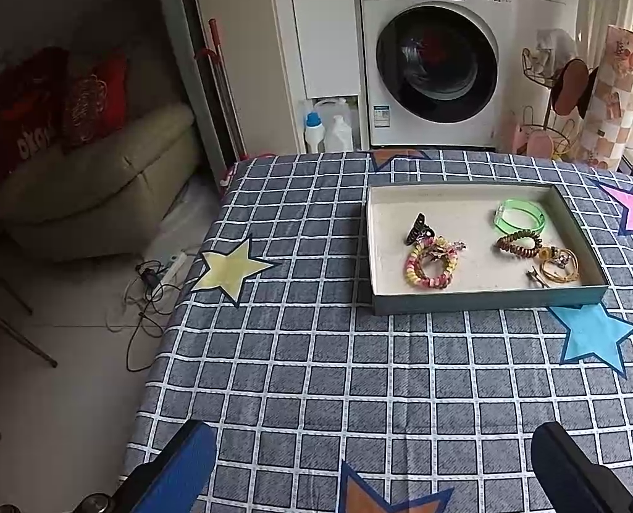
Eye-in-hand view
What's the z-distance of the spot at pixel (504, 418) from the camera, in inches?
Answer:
12.1 in
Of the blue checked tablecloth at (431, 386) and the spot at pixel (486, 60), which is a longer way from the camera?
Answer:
the spot at pixel (486, 60)
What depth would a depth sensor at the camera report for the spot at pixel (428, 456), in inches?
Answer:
11.8 in
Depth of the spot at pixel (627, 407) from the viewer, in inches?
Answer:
10.9 in
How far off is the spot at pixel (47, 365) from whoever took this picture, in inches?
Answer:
46.1 in
